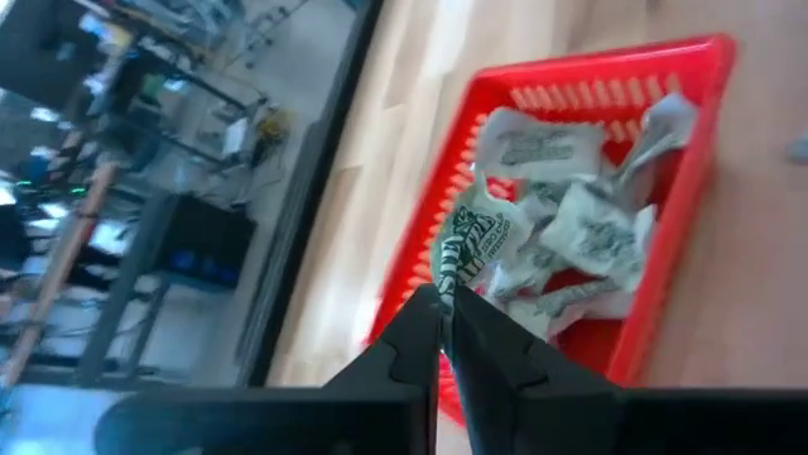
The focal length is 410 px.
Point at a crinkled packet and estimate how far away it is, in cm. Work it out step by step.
Pixel: (599, 238)
Edges: (586, 271), (608, 203)
Apparent size = sqrt((608 - 586)^2 + (271 - 203)^2) = 71 px
Actual size: about 3.0 cm
Distance from the camera = focal length * actual size / apparent size = 410 * 3.0 / 71 = 17.3 cm
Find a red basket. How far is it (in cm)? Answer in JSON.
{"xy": [599, 87], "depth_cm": 17.0}
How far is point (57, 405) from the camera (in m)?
2.962
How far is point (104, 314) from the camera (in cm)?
236.6
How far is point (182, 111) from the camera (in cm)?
353.9
